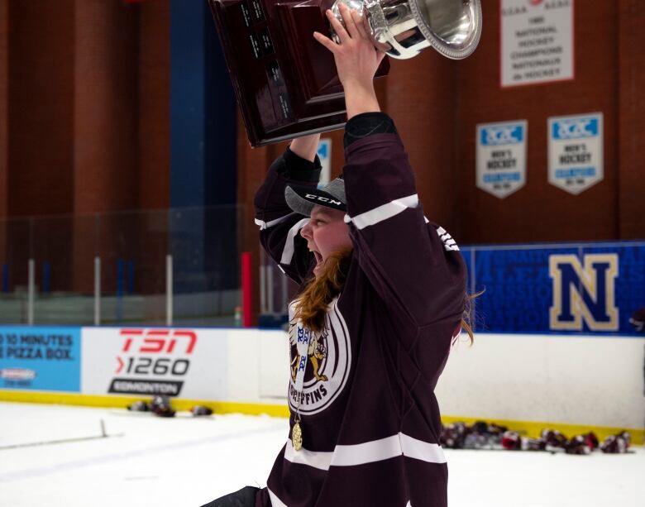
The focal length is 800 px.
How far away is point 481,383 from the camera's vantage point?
669cm

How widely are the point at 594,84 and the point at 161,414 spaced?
7.38m

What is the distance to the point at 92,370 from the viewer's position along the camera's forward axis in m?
8.65

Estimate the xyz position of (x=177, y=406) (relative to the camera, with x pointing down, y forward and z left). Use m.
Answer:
(1.57, 8.18, 1.49)

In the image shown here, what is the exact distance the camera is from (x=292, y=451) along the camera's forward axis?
5.25ft

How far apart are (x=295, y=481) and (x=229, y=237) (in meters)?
8.33

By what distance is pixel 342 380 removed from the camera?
1.52 meters

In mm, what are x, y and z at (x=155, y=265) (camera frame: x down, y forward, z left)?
(148, 10219, 2145)

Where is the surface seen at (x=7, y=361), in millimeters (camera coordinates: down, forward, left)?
(1254, 9234, 3642)

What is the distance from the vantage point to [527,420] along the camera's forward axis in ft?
21.1

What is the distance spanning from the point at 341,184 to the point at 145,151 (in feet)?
45.4

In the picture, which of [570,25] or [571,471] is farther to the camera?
[570,25]

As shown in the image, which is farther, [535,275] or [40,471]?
[535,275]

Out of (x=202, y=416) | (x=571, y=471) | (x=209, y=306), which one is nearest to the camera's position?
(x=571, y=471)

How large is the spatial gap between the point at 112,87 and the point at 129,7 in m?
1.60

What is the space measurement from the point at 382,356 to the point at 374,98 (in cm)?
47

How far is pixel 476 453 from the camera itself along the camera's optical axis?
5734 millimetres

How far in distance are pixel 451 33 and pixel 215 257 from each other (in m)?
8.66

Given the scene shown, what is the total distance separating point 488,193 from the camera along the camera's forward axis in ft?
38.6

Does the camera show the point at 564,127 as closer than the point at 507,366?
No

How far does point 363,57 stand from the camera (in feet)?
4.50

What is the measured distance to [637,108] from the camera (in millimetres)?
10555

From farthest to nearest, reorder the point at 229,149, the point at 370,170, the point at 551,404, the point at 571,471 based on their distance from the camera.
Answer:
the point at 229,149 → the point at 551,404 → the point at 571,471 → the point at 370,170
